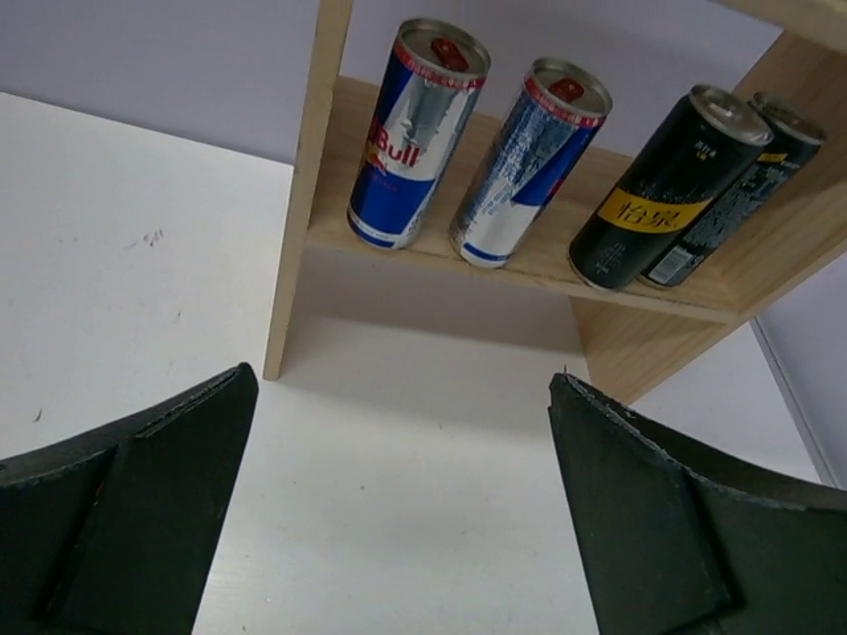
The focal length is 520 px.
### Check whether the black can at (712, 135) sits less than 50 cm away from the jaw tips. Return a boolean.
true

